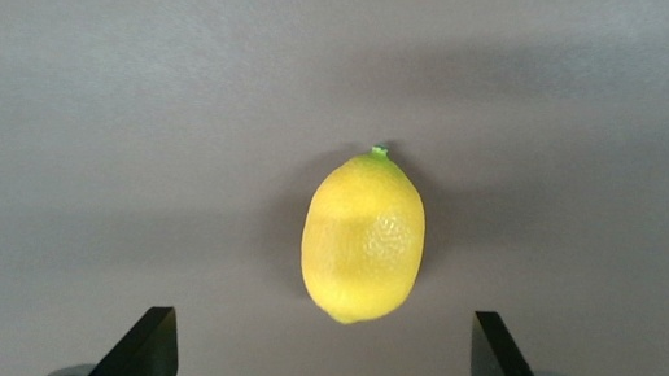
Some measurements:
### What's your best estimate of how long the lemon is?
Somewhere around 85 millimetres.

